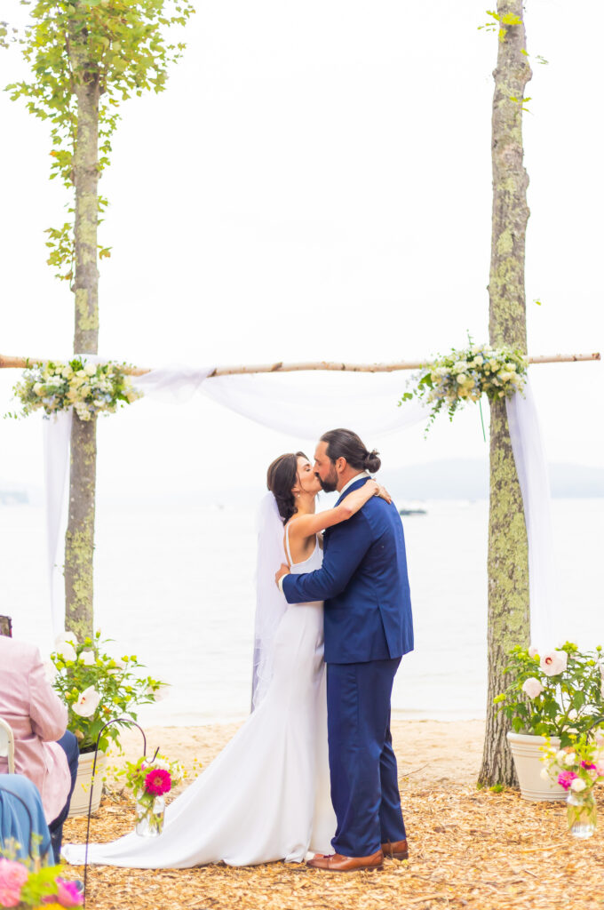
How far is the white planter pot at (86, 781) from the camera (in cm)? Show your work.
Edge pixels: (94, 751), (82, 815)
Physical size ≈ 31.7 cm
Size in pixels = √((94 - 82)² + (815 - 751)²) = 65 px
Focal length ≈ 900 px
Depth = focal length · physical size / size in pixels = 900 · 31.7 / 65 = 438.9 cm
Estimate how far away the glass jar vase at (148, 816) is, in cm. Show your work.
Edge pixels: (153, 797), (153, 836)
Physical size ≈ 14.1 cm
Size in pixels = 836 - 797 = 39 px
Depth = focal length · physical size / size in pixels = 900 · 14.1 / 39 = 325.4 cm
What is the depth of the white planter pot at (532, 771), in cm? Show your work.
Edge pixels: (529, 734), (545, 801)
Physical size ≈ 34.3 cm
Size in pixels = √((545 - 529)² + (801 - 734)²) = 69 px
Depth = focal length · physical size / size in pixels = 900 · 34.3 / 69 = 447.4 cm
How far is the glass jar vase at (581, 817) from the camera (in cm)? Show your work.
Edge pixels: (583, 791), (585, 838)
Physical size ≈ 19.8 cm
Size in pixels = √((585 - 583)² + (838 - 791)²) = 47 px
Depth = focal length · physical size / size in pixels = 900 · 19.8 / 47 = 379.1 cm
